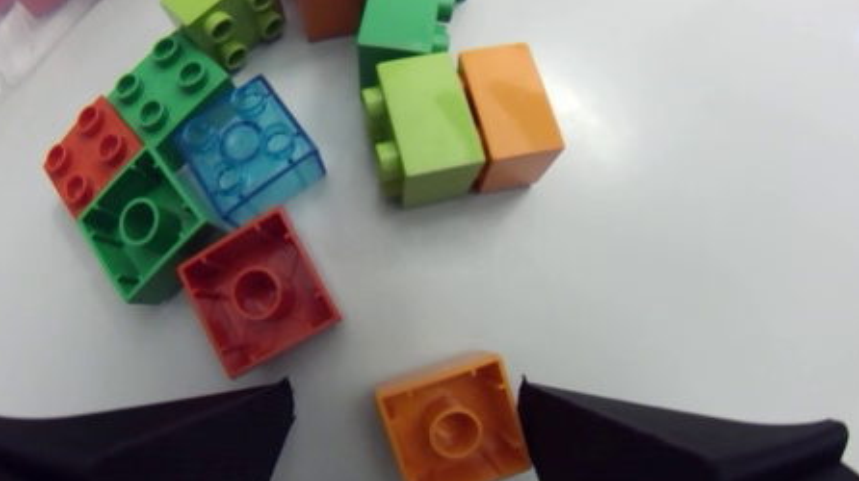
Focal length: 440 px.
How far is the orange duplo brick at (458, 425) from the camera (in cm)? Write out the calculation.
Real size ≈ 3.2 cm
Edge pixels: (393, 448), (514, 407)
Size in the image = √((514 - 393)² + (448 - 407)²) = 128 px
Depth = focal length × real size / size in the image = 440 × 3.2 / 128 = 11.0 cm
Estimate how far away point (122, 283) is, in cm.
10.0
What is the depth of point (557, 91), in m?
0.133
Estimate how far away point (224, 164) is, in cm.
10.5
